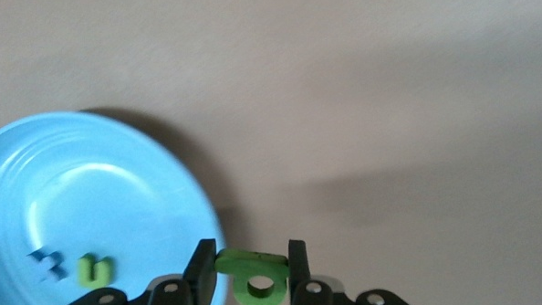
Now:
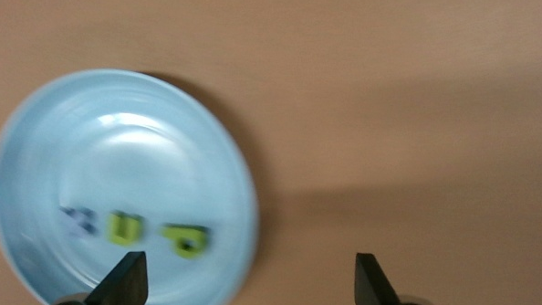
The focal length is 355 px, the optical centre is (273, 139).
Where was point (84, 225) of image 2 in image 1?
[55, 269]
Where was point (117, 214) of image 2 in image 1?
[86, 256]
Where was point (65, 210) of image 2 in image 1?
[34, 256]
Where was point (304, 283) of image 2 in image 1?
out of view
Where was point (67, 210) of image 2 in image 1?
[37, 256]
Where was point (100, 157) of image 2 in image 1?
[63, 202]
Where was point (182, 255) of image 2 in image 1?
hidden
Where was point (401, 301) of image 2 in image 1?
on the gripper
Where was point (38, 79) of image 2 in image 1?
out of view
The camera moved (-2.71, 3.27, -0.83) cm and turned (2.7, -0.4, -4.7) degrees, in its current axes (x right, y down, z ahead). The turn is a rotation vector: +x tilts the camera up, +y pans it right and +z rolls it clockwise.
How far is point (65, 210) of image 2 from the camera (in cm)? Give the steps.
Same point in image 1: (34, 256)
Lens distortion: small
Corrected for the turn = (34, 256) rotated by (-2.7, 0.4, 4.7) degrees = (24, 254)
Disparity in y = 254 - 210 = 44 px
Pixels from centre = 254 - 139 = 115 px
Depth = (focal length * move down - pixels from centre * move ahead) / disparity = (355 * 3.27 - 115 * (-0.83)) / 44 = (1160.85 - (-95.45)) / 44 = 1256.3 / 44 = 28.6 cm
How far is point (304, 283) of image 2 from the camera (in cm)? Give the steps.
Same point in image 1: out of view, so can't triangulate
Depth by eye ~ 26.9 cm
